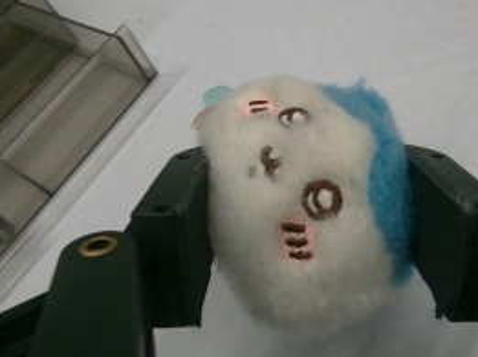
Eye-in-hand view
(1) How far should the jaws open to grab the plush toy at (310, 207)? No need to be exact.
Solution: Roughly 5 cm.
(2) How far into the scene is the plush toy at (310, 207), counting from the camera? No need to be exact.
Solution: Roughly 9 cm.
